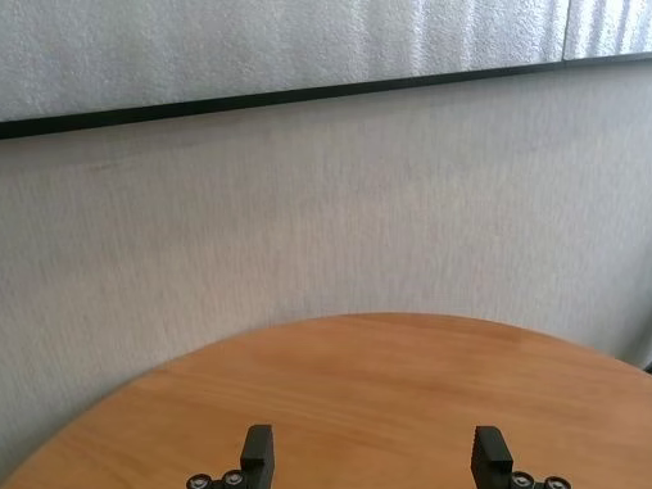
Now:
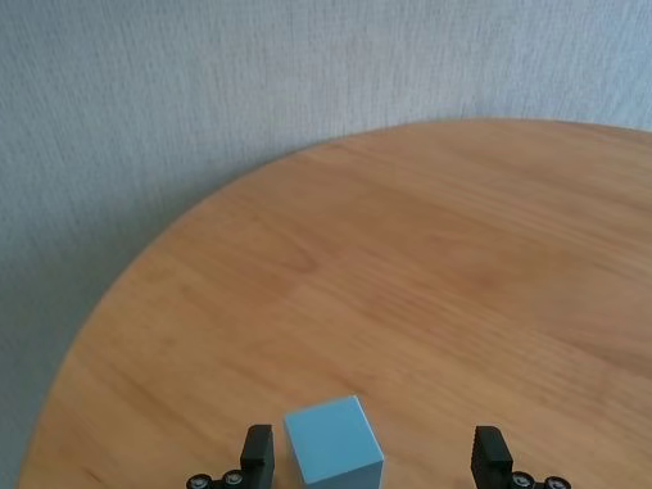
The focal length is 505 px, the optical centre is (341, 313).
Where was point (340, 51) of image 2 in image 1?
[151, 304]
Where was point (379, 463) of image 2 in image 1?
out of view
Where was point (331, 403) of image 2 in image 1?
out of view
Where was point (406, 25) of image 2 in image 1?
[202, 274]
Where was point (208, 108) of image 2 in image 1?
[42, 368]
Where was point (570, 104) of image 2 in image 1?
[360, 293]
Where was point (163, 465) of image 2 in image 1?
out of view
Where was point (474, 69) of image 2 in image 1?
[269, 290]
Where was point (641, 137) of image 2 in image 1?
[403, 319]
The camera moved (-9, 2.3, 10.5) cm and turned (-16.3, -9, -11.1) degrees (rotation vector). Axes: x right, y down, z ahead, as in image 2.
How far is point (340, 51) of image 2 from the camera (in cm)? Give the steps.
In image 1: (151, 304)
Lens distortion: small
Corrected for the turn = (151, 304) rotated by (16.3, 9, 11.1) degrees = (249, 130)
Parallax in x = 249 − 340 = -91 px
Pixels from centre = 249 − 341 = -92 px
Depth = (focal length × move right − pixels from centre × move ahead) / parallax = (505 × (-9) − (-92) × 10.5) / (-91) = (-4545 − (-966)) / (-91) = -3579 / (-91) = 39.3 cm
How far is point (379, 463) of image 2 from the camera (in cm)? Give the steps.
In image 1: out of view, so can't triangulate
Depth ≈ 18.0 cm
